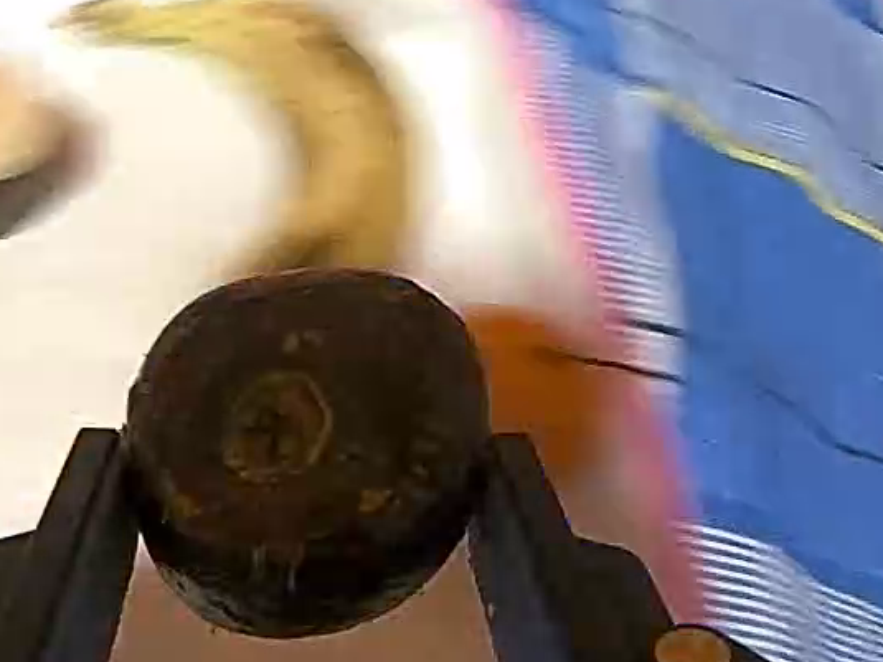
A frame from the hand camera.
Q: Could a parallel gripper set to 4 inches close around the dark brown round fruit at <302, 420>? (yes/no)
A: Yes
Q: distance camera the dark brown round fruit at <302, 420>
Round it. Tell me briefly.
A: Around 4 inches.
